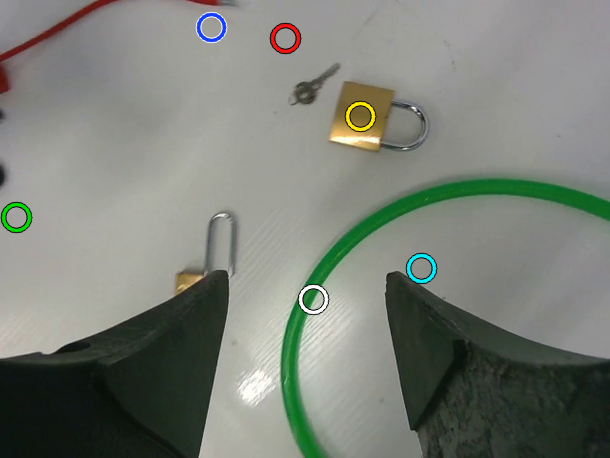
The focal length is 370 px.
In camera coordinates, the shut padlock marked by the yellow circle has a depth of 28.1 cm.
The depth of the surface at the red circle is 30.6 cm.
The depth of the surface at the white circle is 29.7 cm.
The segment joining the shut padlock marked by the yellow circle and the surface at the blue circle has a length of 15.6 cm.
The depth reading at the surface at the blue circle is 31.8 cm.
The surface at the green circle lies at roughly 35.3 cm from the camera.
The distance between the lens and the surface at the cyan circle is 28.8 cm.
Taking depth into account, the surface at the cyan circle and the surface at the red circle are 21.6 cm apart.
